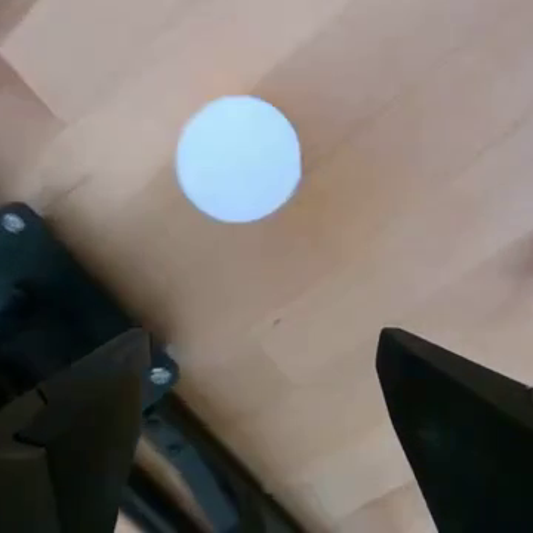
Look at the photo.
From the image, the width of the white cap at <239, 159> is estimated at 0.044 metres.
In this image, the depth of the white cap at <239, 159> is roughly 0.167 metres.
